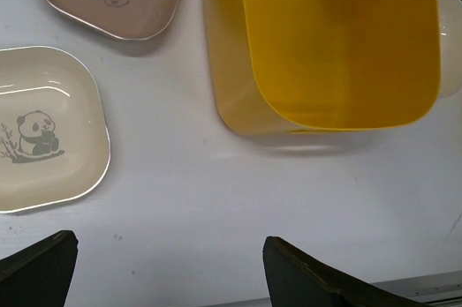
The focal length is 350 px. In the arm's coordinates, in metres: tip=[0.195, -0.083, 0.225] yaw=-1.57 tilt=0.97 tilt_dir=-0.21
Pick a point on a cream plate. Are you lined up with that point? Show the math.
Cream plate: at (19, 128)
Where the gripper would land if lowered vertically: (115, 228)
Gap right in the picture ≈ -0.096 m
Gap up in the picture ≈ 0.098 m
Picture right, in the arm's axes = (cos(yaw), sin(yaw)) = (cos(-1.57), sin(-1.57)) = (0.001, -1.000)
Picture up, in the arm's axes = (-sin(yaw), cos(yaw)) = (1.000, 0.001)
Move = gap right × picture right + gap up × picture up = -0.096 × (0.001, -1.000) + 0.098 × (1.000, 0.001) = (0.098, 0.096) m
Target = tip + move = (0.195, -0.083) + (0.098, 0.096) = (0.293, 0.013) m
Distance to move = √(0.098² + 0.096²) = 0.137 m
Lined up (within 0.02 m)? 0.137 ≥ 0.02, so no
